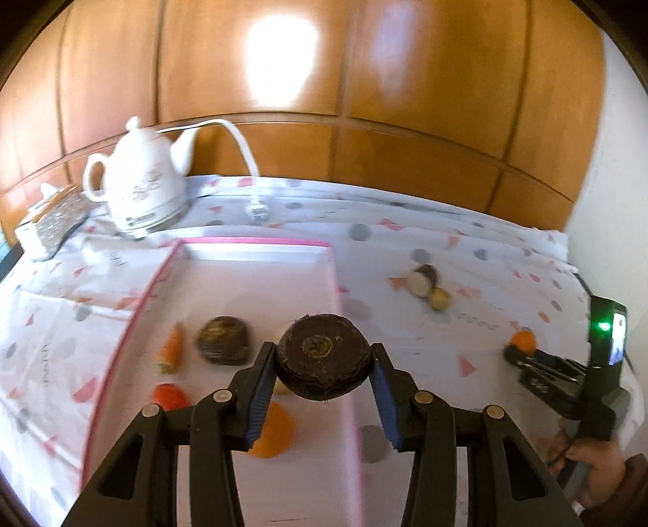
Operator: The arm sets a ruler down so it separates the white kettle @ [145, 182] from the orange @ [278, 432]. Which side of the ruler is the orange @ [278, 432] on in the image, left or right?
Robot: right
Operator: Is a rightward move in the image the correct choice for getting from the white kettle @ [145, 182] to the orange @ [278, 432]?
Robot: yes
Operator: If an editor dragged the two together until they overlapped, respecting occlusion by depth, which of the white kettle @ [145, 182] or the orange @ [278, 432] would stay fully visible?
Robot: the orange
